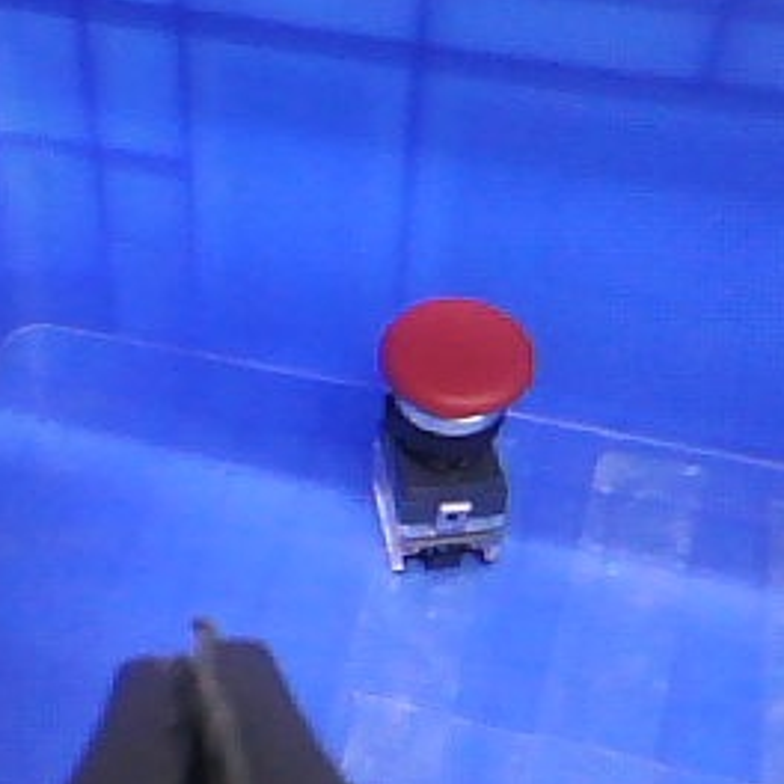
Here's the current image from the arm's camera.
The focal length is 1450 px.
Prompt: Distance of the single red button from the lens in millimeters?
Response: 350

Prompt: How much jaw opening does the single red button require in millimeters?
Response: 37

